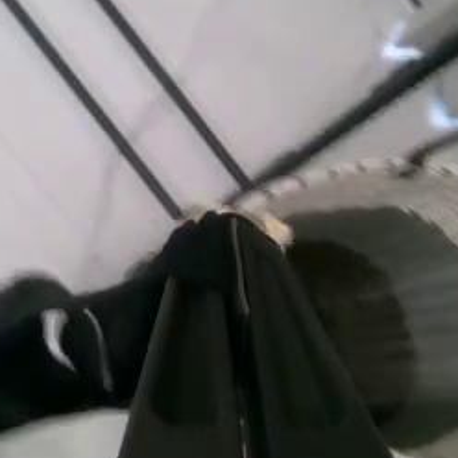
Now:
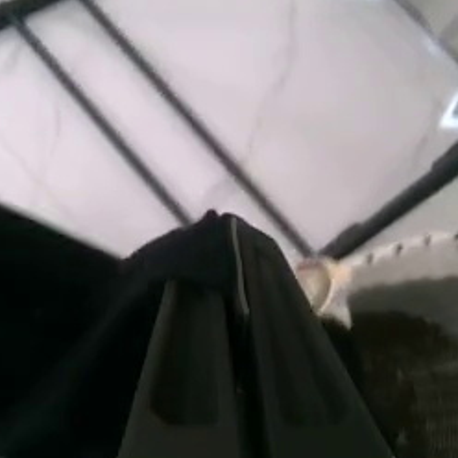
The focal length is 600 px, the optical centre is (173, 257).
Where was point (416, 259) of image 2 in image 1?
[348, 188]
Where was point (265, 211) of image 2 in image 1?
[201, 134]
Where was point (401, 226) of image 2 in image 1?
[334, 150]
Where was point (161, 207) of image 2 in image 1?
[93, 123]
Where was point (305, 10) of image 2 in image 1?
out of view
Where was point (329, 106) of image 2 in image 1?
[272, 25]
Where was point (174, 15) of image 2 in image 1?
out of view
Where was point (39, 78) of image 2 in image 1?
out of view
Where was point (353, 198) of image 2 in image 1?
[290, 124]
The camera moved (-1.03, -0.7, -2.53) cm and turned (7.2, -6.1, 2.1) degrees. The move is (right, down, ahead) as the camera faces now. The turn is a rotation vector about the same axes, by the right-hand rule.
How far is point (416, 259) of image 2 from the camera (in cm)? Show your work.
In image 1: (348, 188)
Lens distortion: small
With the camera's turn undone = (348, 188) rotated by (-7.2, 6.1, -2.1) degrees = (417, 255)
Shift in y = 255 - 259 = -4 px, too small to triangulate
Depth by eye ≈ 65.4 cm
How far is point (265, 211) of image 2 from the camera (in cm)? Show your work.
In image 1: (201, 134)
Lens distortion: small
With the camera's turn undone = (201, 134) rotated by (-7.2, 6.1, -2.1) degrees = (261, 208)
Shift in x = 261 - 265 = -4 px, too small to triangulate
Depth by eye ≈ 110.3 cm
